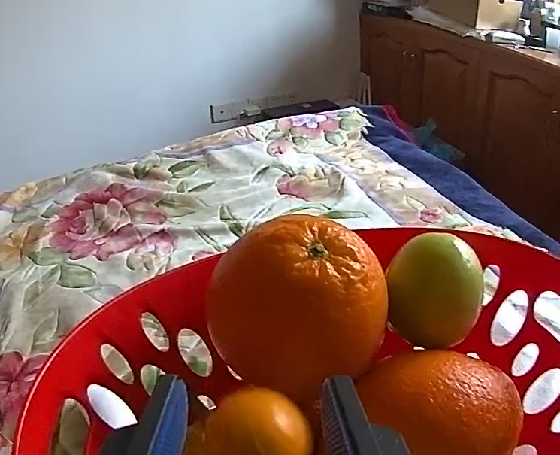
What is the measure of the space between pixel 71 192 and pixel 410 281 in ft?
3.359

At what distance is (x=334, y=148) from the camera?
1.176 metres

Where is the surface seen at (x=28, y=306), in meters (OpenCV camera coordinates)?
(-0.438, 0.130, 0.712)

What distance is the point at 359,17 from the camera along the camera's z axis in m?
1.976

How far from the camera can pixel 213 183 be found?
1055 millimetres

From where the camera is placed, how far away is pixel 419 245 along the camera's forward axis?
20.2 centimetres

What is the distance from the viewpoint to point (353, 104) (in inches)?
82.50

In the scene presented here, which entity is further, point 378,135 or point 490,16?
point 490,16

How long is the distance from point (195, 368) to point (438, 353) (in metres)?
0.115

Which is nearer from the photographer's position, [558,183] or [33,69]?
[558,183]

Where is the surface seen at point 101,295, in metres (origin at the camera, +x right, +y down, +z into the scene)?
(-0.300, 0.111, 0.734)

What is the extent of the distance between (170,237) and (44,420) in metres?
0.753

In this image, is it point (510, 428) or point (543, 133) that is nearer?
point (510, 428)

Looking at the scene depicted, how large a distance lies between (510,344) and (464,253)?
56 millimetres

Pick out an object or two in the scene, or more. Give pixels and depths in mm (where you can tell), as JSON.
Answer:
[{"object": "floral quilt", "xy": [126, 216], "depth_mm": 949}, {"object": "small orange", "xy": [258, 438]}]

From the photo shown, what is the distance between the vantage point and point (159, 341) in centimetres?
20.8

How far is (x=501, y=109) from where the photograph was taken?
4.645ft

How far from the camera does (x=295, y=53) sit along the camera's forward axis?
1964mm
